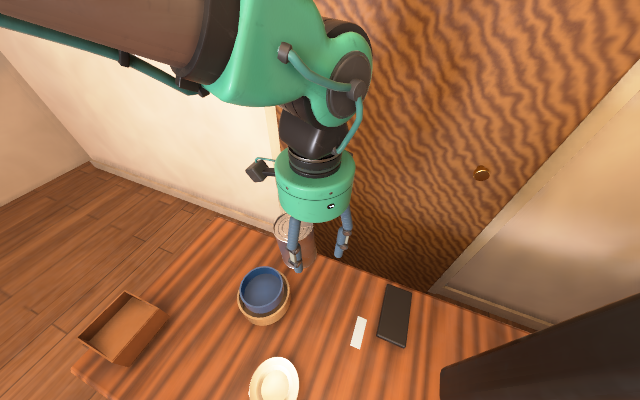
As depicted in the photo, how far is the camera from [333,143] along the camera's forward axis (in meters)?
0.23

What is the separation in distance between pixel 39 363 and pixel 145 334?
129.0 cm

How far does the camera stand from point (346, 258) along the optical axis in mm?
1518

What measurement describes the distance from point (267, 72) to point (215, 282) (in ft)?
2.27

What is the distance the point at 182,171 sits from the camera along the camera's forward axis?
1.74 m

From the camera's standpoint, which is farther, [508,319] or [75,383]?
[508,319]

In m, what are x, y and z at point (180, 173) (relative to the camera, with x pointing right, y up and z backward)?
(-1.095, 0.208, -1.767)

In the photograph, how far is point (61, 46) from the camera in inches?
51.62

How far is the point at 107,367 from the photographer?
530 millimetres

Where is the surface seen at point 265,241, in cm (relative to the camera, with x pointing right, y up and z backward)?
(-19.0, -14.5, -78.4)

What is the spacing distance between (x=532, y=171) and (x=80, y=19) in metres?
1.01

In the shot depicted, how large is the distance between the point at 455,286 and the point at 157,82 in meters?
2.09

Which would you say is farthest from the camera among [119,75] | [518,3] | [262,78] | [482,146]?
[119,75]

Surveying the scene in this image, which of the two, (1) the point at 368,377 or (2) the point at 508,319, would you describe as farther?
(2) the point at 508,319

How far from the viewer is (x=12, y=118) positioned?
1.79 metres

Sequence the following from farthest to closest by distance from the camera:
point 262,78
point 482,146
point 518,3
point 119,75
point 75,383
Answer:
point 119,75
point 75,383
point 482,146
point 518,3
point 262,78

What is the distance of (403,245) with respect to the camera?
1.21 metres

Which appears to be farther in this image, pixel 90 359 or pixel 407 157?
pixel 407 157

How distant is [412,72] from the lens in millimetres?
676

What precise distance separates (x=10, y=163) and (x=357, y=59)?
3074 mm

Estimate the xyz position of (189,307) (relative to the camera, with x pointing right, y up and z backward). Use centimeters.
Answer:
(-36.4, -30.0, -62.7)

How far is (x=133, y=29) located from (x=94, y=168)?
10.006 ft

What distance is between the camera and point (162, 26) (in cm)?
10.2
